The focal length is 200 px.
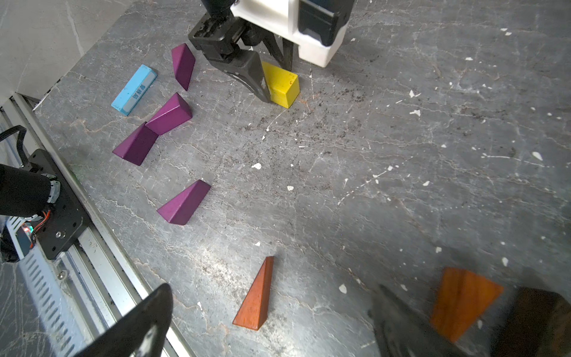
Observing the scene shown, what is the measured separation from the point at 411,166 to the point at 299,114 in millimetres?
144

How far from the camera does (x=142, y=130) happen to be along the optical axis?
0.934ft

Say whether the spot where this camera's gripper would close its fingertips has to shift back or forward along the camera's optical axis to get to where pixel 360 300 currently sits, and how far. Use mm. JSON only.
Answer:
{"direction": "forward", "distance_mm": 99}

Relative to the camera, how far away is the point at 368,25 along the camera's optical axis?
0.940ft

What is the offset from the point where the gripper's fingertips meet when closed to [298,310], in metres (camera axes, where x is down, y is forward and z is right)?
(0.074, 0.108, 0.022)

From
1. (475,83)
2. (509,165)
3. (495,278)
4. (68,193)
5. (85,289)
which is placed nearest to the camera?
(495,278)

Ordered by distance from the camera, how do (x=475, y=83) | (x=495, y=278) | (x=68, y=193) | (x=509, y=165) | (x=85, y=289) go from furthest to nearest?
(x=68, y=193), (x=85, y=289), (x=475, y=83), (x=509, y=165), (x=495, y=278)

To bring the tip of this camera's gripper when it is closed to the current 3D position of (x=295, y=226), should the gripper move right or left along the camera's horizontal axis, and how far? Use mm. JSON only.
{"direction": "right", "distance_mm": 22}

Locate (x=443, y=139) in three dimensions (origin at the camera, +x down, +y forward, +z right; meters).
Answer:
(-0.040, 0.220, 0.186)

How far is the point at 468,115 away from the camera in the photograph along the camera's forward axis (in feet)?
0.728

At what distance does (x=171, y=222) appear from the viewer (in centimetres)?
23.3

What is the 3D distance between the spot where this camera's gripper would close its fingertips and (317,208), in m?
0.142

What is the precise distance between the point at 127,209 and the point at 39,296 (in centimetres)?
15.4

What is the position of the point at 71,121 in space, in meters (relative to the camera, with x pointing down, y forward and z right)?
(-0.098, 0.367, -0.375)

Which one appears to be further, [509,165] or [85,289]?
[85,289]

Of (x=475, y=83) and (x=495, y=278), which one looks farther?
(x=475, y=83)

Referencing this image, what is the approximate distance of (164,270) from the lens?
24.5 centimetres

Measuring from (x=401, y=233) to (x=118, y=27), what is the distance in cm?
62.0

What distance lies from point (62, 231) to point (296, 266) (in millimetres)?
330

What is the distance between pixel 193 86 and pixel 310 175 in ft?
0.781

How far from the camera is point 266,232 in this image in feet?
0.761

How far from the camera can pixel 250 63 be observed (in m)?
0.207

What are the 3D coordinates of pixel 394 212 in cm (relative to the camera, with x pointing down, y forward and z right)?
(3.3, 20.9, 12.5)

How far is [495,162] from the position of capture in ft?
0.669

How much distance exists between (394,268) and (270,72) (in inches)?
9.94

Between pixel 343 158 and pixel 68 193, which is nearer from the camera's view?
pixel 343 158

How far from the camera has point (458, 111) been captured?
226 millimetres
